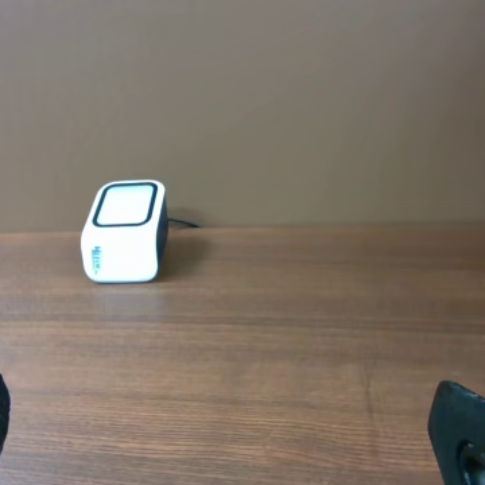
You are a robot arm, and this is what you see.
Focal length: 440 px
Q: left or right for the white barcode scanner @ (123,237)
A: It's left for the white barcode scanner @ (123,237).
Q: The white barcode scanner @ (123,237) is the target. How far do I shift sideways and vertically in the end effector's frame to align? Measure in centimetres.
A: Shift 11.2 cm left and 13.1 cm down.
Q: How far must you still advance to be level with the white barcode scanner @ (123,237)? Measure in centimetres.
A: 37.9 cm forward.
